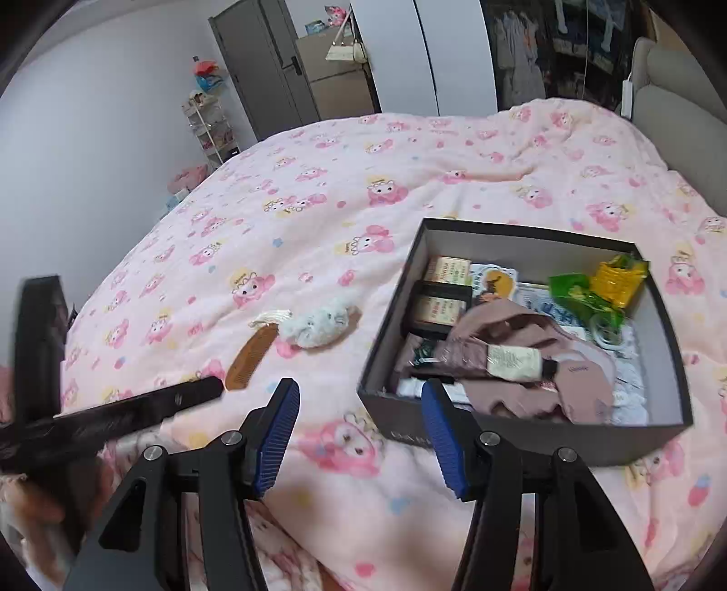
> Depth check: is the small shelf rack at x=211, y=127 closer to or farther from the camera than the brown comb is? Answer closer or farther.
farther
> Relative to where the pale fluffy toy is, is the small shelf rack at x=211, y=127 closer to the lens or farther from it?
farther
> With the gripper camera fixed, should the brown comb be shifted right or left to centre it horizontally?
right
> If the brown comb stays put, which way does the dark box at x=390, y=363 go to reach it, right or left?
left
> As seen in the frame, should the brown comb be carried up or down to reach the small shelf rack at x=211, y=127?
up
